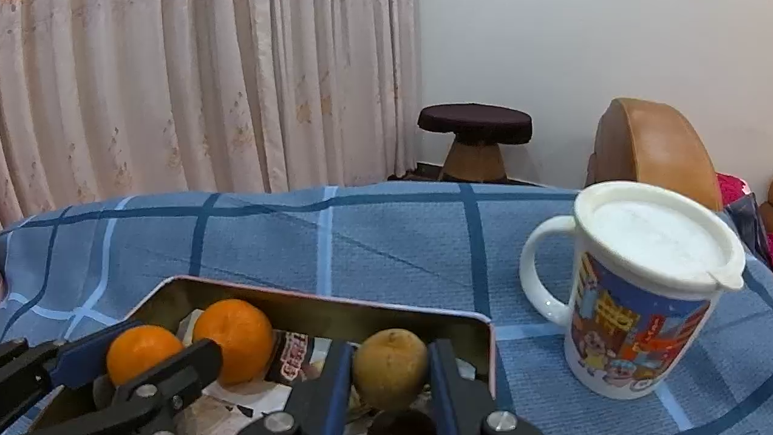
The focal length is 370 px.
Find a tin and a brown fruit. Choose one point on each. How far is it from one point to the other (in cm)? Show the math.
Tin: pixel (307, 299), depth ~ 19.5 cm
Brown fruit: pixel (390, 369), depth ~ 11.0 cm
Difference in the image plane ~ 4.5 cm
Depth difference = 19.5 - 11.0 = 8.5 cm
Straight-line distance = sqrt(difference in the image plane**2 + depth difference**2) = sqrt(4.5**2 + 8.5**2) = 9.6 cm
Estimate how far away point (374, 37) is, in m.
1.807
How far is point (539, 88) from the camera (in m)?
1.988
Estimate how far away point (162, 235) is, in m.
0.269
